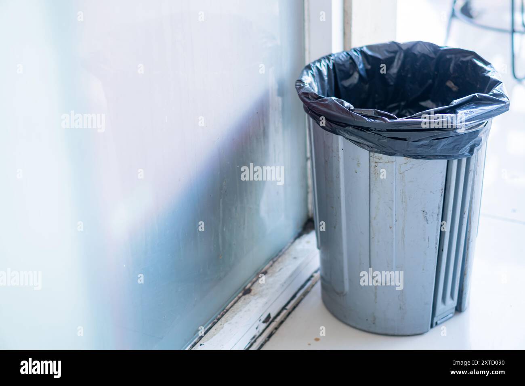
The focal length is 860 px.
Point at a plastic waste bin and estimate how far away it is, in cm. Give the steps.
Pixel: (398, 178)
Edges: (390, 333), (404, 43)
Size in the image = √((404 − 390)² + (333 − 43)²) = 290 px
True size ≈ 38.5 cm
Depth = focal length × true size / size in the image = 860 × 38.5 / 290 = 114.2 cm
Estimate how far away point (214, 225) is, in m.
1.172
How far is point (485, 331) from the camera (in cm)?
120.1
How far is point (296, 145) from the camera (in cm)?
135.2
